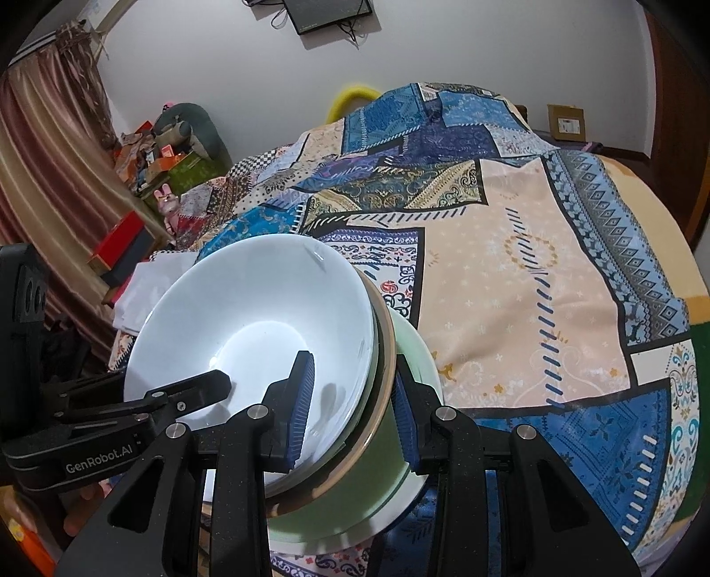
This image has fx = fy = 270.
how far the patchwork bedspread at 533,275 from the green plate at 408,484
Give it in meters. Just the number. 0.178
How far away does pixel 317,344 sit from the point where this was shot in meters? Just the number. 0.154
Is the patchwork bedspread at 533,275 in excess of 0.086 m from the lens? yep
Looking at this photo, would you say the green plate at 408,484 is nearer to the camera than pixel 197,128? yep
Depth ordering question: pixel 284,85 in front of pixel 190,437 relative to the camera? nope
